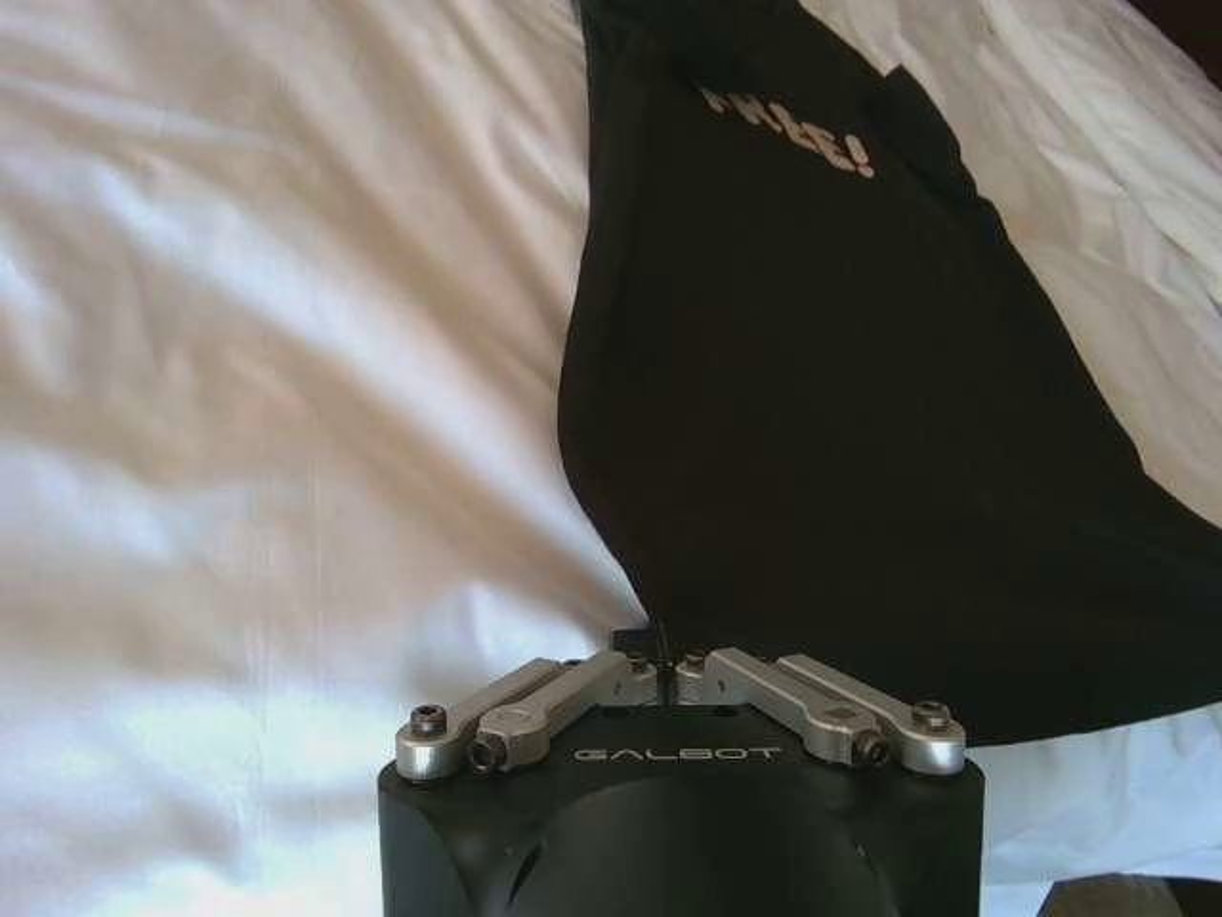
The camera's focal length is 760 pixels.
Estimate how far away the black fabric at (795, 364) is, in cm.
40.8
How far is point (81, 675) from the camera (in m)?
0.18
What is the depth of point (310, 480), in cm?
23.3
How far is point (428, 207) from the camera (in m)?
0.33
